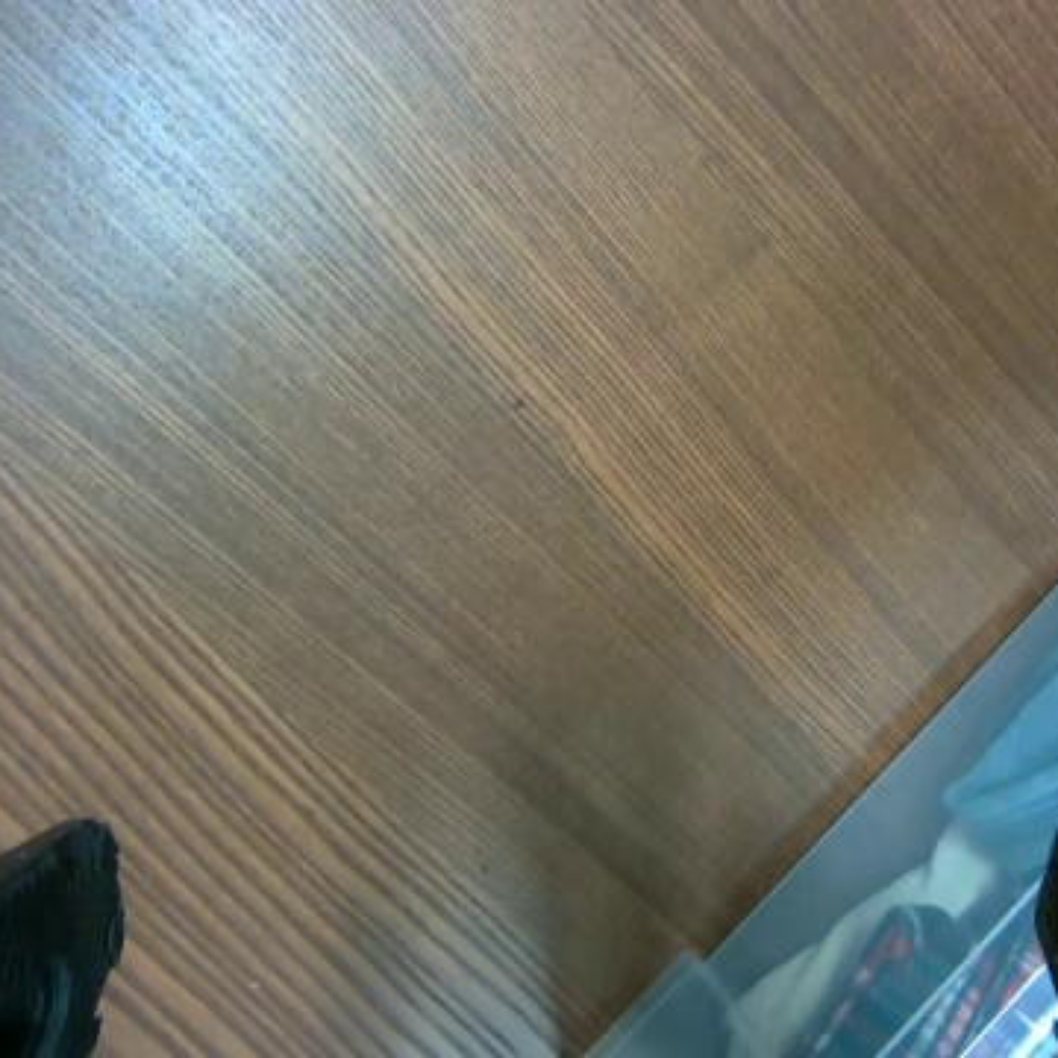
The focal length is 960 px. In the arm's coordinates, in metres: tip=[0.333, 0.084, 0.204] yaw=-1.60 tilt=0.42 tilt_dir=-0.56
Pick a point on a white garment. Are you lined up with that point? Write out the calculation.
White garment: pixel (777, 1009)
Where the gripper would land: (433, 571)
Error right in the picture: about 0.109 m
Error up in the picture: about -0.143 m
Picture right, in the arm's axes = (cos(yaw), sin(yaw)) = (cos(-1.60), sin(-1.60)) = (-0.029, -1.000)
Picture up, in the arm's axes = (-sin(yaw), cos(yaw)) = (1.000, -0.029)
Move = error right * picture right + error up * picture up = 0.109 * (-0.029, -1.000) + (-0.143) * (1.000, -0.029) = (-0.146, -0.105) m
Target = tip + move = (0.333, 0.084) + (-0.146, -0.105) = (0.187, -0.021) m
Distance to move = sqrt((-0.146)^2 + (-0.105)^2) = 0.180 m
Lined up (within 0.02 m)? 0.180 >= 0.02, so no
